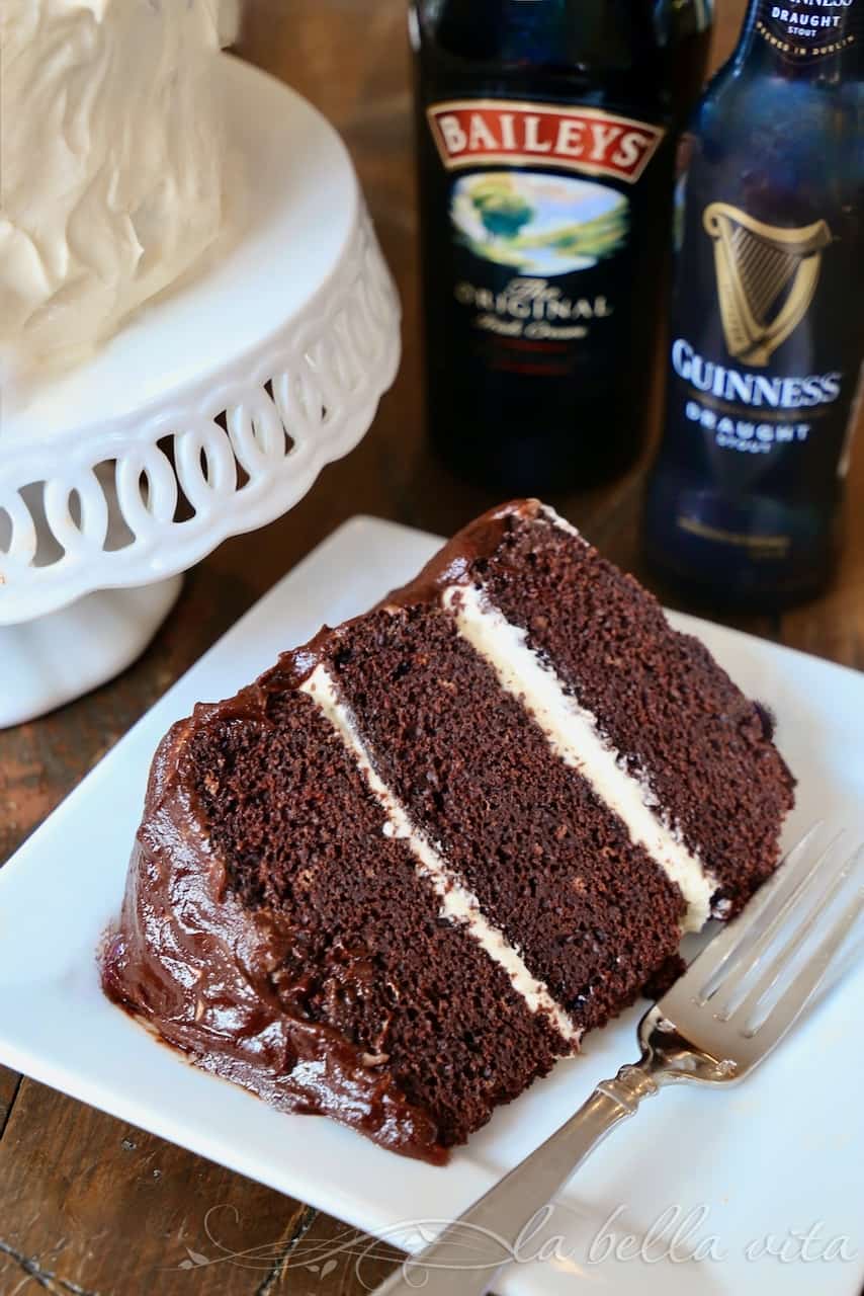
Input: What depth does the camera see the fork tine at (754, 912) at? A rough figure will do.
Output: Roughly 44 cm from the viewpoint.
